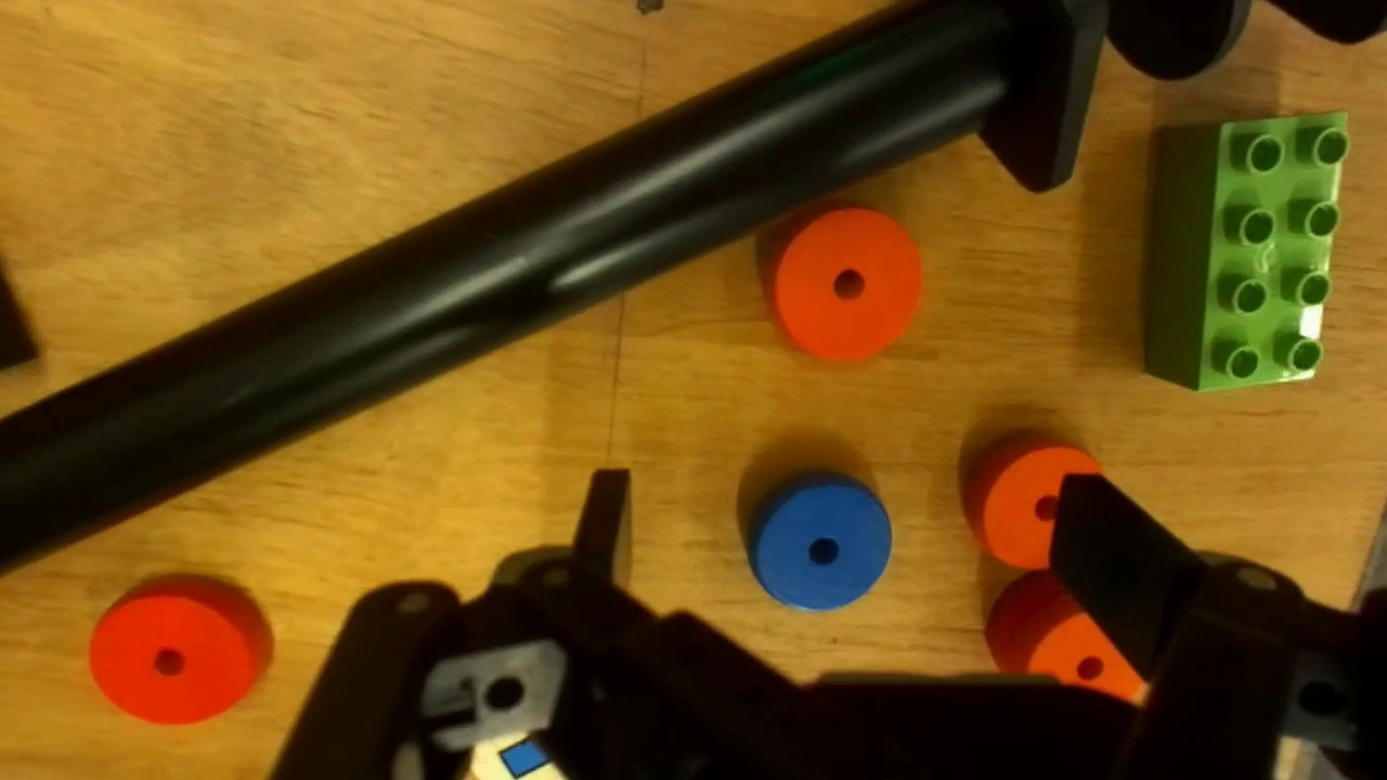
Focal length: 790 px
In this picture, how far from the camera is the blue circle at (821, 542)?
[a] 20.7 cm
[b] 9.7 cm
a
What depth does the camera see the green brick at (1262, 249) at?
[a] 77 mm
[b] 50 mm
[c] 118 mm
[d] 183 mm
d
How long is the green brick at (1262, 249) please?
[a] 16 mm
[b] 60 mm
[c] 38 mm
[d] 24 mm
b
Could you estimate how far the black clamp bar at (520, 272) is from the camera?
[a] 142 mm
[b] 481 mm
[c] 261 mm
a
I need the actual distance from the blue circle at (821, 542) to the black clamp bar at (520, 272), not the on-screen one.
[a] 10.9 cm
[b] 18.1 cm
a
